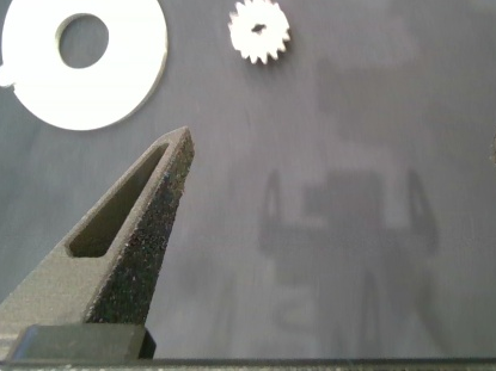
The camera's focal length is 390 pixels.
Query: Width across the gear seen at (259, 29), please. Report lengths in millimeters. Leave out the unit.
Result: 43
Query: How far from the camera would you say the gear seen at (259, 29) is in millimeters? Leave out the unit.
Result: 285
